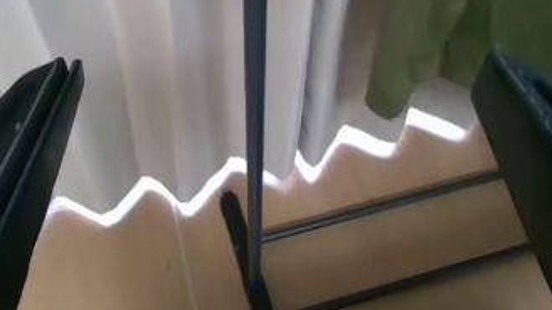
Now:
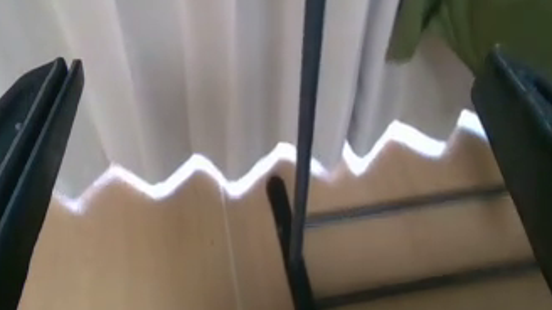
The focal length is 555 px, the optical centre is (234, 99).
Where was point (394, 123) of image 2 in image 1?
[344, 128]
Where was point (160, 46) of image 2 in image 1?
[97, 73]
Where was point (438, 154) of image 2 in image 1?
[388, 155]
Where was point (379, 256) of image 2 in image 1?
[338, 265]
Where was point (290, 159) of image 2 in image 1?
[241, 172]
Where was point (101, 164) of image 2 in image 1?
hidden
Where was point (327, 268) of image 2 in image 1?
[287, 283]
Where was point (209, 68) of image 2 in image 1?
[151, 90]
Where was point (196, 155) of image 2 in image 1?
[144, 177]
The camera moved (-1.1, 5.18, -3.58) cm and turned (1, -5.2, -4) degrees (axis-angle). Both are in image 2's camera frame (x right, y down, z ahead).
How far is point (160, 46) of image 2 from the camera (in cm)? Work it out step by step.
Same point in image 1: (97, 73)
Lens distortion: small
With the camera's turn undone = (97, 73) rotated by (-1, 5.2, 4) degrees = (151, 75)
Disparity in y = 75 - 46 = 29 px
Pixels from centre = 75 - 99 = -24 px
Depth = (focal length × move down - pixels from centre × move ahead) / disparity = (555 × 5.18 - (-24) × (-3.58)) / 29 = (2874.9 - 85.92) / 29 = 2788.98 / 29 = 96.2 cm
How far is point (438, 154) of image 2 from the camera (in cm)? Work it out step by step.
Same point in image 1: (388, 155)
Lens distortion: small
With the camera's turn undone = (388, 155) rotated by (-1, 5.2, 4) degrees = (439, 179)
Disparity in y = 179 - 154 = 25 px
Pixels from centre = 179 - 99 = 80 px
Depth = (focal length × move down - pixels from centre × move ahead) / disparity = (555 × 5.18 - 80 × (-3.58)) / 25 = (2874.9 - (-286.4)) / 25 = 3161.3 / 25 = 126.5 cm
